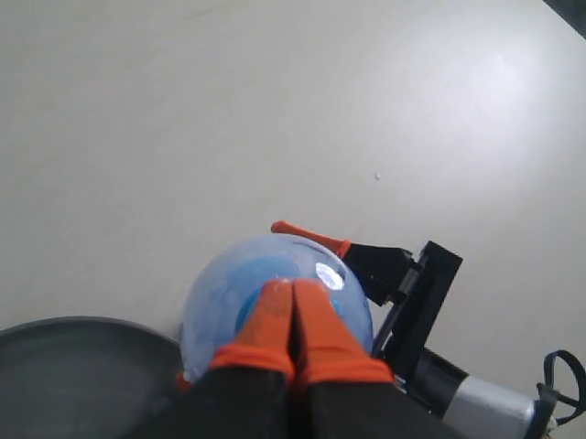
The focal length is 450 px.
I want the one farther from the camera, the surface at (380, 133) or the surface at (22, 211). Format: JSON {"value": "surface at (380, 133)"}
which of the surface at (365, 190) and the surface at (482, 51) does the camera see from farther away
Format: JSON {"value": "surface at (482, 51)"}
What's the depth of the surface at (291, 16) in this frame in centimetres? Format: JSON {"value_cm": 45.9}
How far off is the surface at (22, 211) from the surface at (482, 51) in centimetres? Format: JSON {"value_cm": 49.2}
